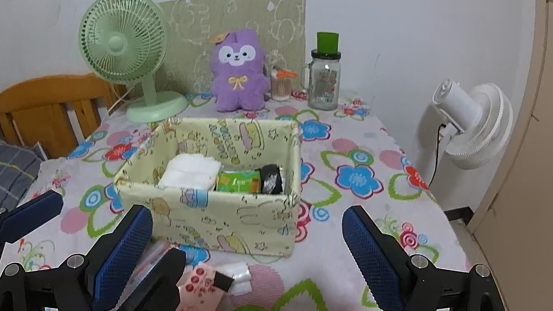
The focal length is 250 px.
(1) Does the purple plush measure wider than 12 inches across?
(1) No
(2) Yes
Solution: (1) No
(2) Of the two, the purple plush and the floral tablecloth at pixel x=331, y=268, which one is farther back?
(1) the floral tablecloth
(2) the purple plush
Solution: (2) the purple plush
